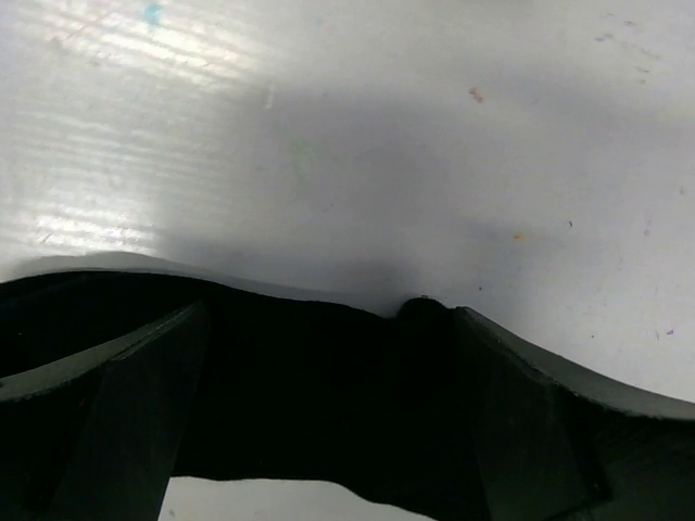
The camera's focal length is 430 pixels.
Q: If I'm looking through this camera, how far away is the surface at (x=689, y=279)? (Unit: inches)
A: approximately 7.3 inches
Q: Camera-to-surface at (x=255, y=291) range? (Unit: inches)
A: approximately 6.1 inches
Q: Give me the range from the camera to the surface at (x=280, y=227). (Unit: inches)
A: approximately 5.8 inches
